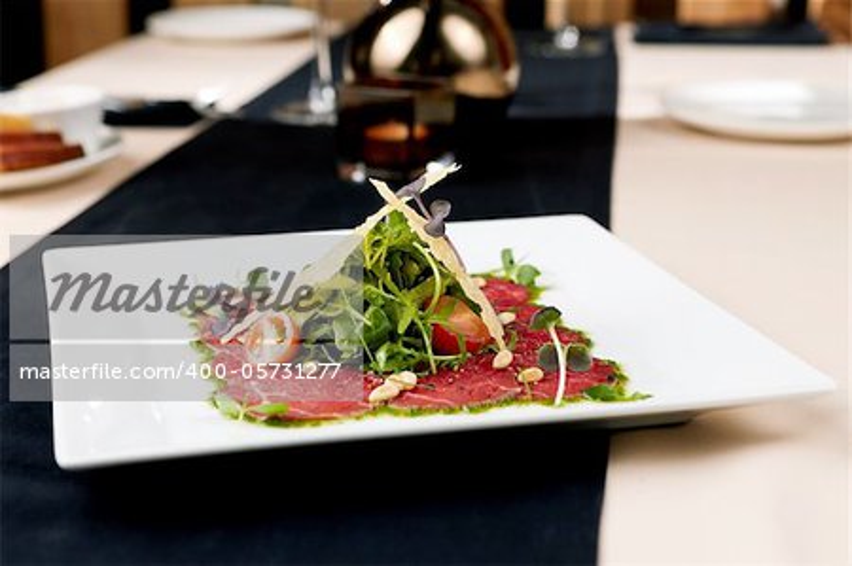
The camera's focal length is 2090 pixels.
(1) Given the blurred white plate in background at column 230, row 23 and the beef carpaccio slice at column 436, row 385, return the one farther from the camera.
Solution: blurred white plate in background
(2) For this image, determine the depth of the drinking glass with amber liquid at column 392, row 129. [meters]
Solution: 1.221
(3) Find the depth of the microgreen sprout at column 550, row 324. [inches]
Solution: 33.9
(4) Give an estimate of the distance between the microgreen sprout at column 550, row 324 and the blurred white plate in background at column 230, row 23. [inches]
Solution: 43.4
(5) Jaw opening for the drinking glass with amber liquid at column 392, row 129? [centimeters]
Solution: 7.1
